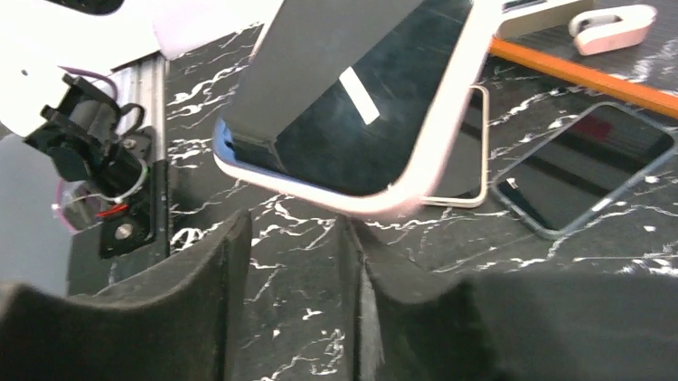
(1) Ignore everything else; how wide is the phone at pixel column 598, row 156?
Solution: roughly 3.2 inches
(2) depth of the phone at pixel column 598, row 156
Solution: roughly 13.6 inches
